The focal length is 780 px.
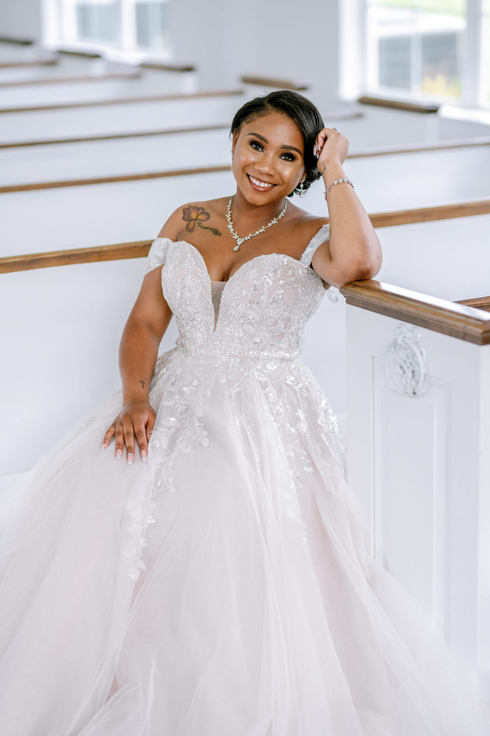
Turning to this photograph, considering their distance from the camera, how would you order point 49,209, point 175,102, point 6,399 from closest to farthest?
1. point 6,399
2. point 49,209
3. point 175,102

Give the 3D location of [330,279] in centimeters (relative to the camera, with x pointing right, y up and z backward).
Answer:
(18, 19, -166)

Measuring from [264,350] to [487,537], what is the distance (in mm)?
652

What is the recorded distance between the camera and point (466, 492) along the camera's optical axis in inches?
53.6

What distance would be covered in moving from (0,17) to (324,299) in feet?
29.9

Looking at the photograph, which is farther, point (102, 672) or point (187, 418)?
point (187, 418)

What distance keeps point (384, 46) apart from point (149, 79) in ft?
6.10

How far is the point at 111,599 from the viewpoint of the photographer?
141 cm

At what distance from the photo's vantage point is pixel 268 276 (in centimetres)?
173

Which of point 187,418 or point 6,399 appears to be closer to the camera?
point 187,418

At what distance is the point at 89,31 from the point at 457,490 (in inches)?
354

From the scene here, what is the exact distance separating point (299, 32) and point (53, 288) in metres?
4.56

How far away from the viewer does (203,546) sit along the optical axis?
1426mm

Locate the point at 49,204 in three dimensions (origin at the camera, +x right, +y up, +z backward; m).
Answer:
(-0.72, 0.60, -2.86)

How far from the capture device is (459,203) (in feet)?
7.72

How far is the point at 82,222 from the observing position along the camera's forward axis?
2.80 m

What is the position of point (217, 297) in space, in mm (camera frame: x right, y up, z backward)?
(-63, 165, -1813)

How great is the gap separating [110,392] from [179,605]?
38.0 inches

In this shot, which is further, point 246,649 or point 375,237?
point 375,237

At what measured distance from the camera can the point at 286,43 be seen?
6141 millimetres

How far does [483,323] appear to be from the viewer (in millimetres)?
1262

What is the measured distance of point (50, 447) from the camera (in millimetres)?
2201

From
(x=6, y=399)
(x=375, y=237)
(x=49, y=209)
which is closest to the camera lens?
(x=375, y=237)
